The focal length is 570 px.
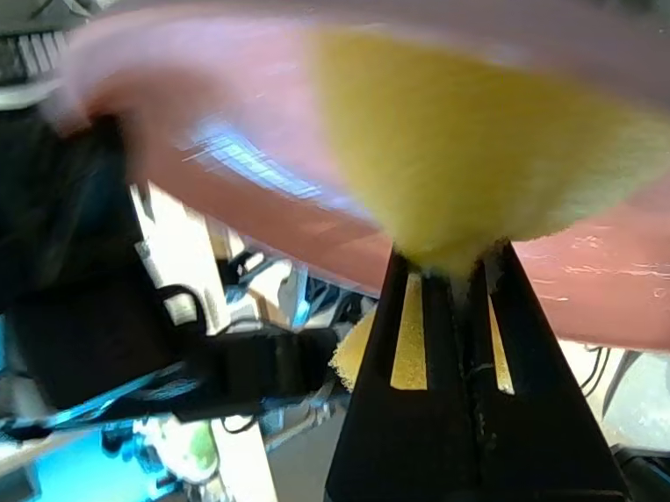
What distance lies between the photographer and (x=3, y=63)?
1.123m

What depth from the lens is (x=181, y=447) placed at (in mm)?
1657

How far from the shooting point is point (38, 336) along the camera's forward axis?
29.9 centimetres

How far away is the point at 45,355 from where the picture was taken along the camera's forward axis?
298mm

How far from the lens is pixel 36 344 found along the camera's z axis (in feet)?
0.976

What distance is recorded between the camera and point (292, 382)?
55.9 centimetres

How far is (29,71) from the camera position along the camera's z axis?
1.140 m
